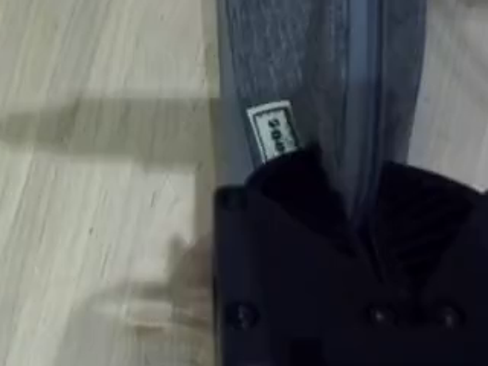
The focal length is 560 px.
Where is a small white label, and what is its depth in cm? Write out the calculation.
Position in the image: (270, 118)
Endpoints: (255, 135), (293, 124)
Size in pixels = √((293 - 255)² + (135 - 124)²) = 40 px
Actual size ≈ 1.4 cm
Depth = focal length × actual size / size in pixels = 560 × 1.4 / 40 = 19.6 cm
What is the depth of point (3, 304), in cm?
25.1
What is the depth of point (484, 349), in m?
0.107
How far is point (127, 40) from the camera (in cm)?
26.1
